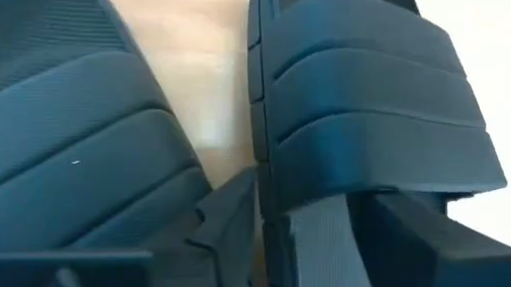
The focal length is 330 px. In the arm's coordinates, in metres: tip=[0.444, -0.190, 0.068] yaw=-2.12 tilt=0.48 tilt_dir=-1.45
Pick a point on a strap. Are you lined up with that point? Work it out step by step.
Strap: at (371, 121)
Spot straight below the gripper: (302, 181)
Error right in the image ≈ 0.009 m
Error up in the image ≈ 0.021 m
Image right, in the arm's axes = (cos(yaw), sin(yaw)) = (cos(-2.12), sin(-2.12)) = (-0.522, -0.853)
Image up, in the arm's axes = (-sin(yaw), cos(yaw)) = (0.853, -0.522)
Move = error right · image right + error up · image up = 0.009 · (-0.522, -0.853) + 0.021 · (0.853, -0.522) = (0.013, -0.019) m
Target = tip + move = (0.444, -0.190) + (0.013, -0.019) = (0.457, -0.209) m
Distance to move = √(0.013² + (-0.019)²) = 0.023 m
Lined up (within 0.02 m)? 0.023 ≥ 0.02, so no
